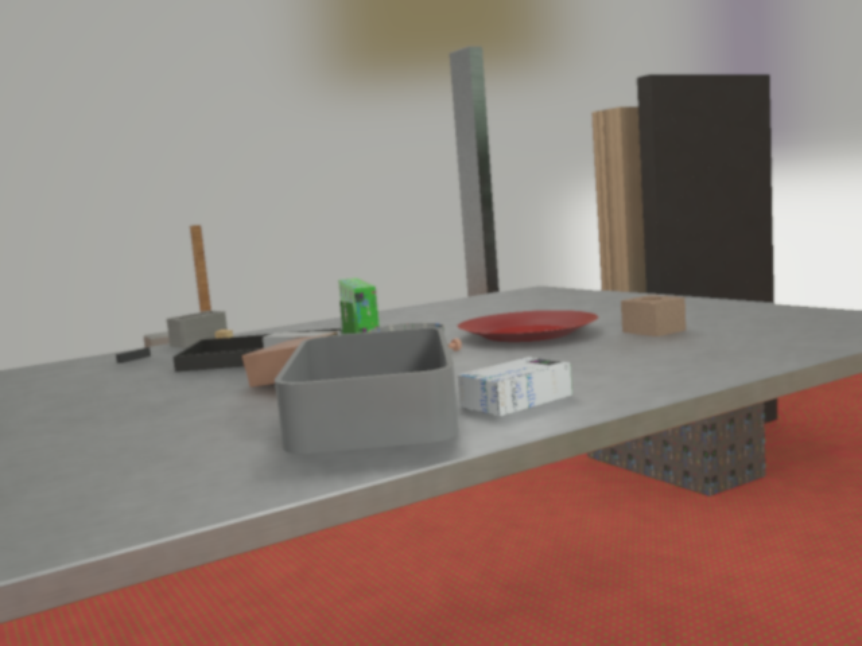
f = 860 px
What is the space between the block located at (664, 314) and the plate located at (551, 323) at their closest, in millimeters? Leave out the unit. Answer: 38
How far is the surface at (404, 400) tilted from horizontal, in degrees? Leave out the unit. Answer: 90
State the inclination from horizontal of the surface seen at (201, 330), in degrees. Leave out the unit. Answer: 90
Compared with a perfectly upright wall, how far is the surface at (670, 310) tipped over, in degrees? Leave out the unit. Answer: 0
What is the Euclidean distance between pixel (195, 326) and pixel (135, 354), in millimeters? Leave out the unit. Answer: 141
